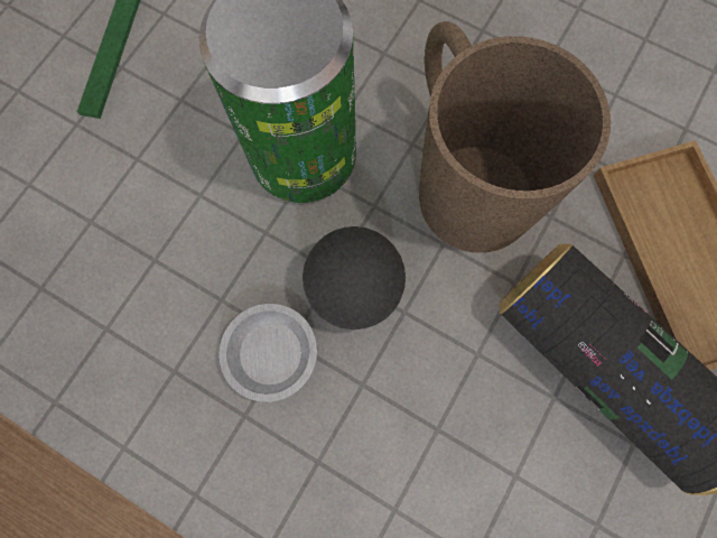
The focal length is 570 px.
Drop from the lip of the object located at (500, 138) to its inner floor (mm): 96
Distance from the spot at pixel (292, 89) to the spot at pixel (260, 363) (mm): 158
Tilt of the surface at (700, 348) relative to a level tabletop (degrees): 0
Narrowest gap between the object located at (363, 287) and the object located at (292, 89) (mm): 31
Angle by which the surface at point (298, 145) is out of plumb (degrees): 0
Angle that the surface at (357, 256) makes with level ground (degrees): 11
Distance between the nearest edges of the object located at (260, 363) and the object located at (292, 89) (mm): 64
